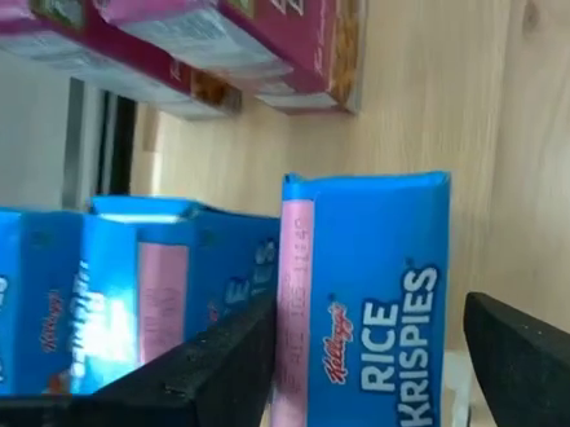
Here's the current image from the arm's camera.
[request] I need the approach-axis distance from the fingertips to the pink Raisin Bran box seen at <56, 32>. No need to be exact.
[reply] 2 inches
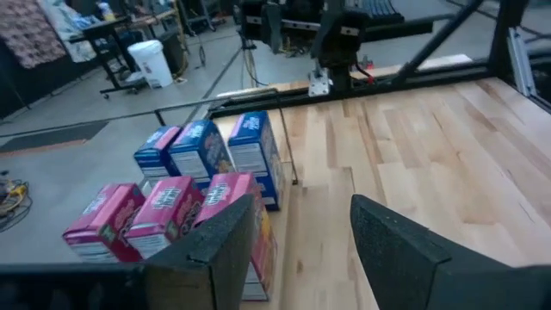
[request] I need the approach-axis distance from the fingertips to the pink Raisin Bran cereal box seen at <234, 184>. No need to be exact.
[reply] 6 inches
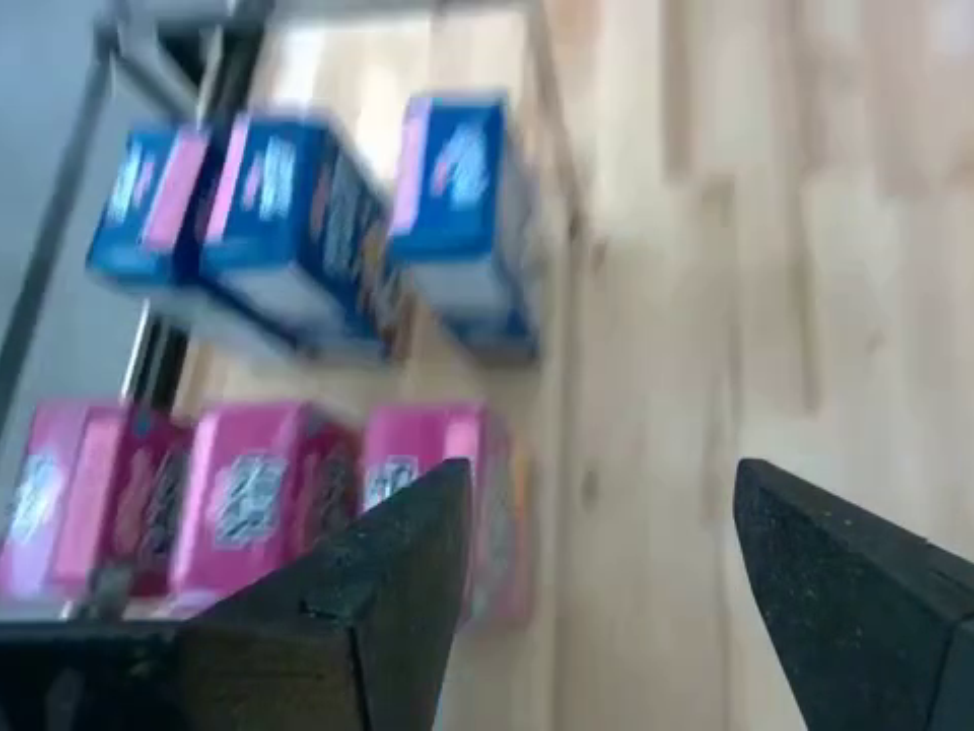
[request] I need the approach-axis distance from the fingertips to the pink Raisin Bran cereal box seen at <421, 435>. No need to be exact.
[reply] 4 inches
